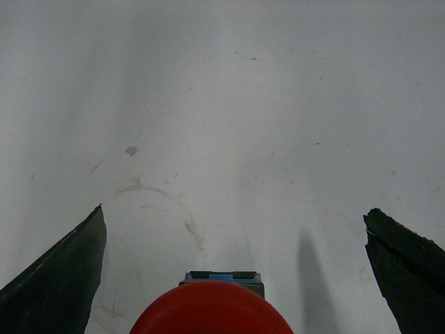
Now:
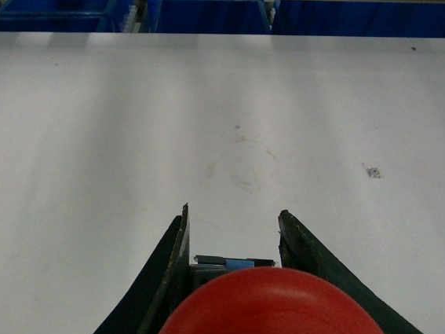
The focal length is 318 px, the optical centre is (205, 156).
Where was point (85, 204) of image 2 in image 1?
out of view
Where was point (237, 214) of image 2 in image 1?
out of view
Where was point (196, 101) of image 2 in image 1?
[57, 81]
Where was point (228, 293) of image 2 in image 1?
on the gripper
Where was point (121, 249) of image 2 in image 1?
out of view
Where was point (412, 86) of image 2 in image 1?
out of view
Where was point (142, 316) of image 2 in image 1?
on the gripper
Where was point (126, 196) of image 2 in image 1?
out of view
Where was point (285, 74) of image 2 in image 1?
[275, 13]
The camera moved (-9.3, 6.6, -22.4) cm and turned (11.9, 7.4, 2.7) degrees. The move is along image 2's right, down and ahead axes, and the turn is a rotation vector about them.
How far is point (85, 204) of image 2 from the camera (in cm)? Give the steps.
In image 1: out of view, so can't triangulate
Depth by eye ≈ 31.3 cm
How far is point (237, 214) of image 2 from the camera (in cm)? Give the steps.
In image 1: out of view, so can't triangulate
Depth by eye ≈ 31.0 cm
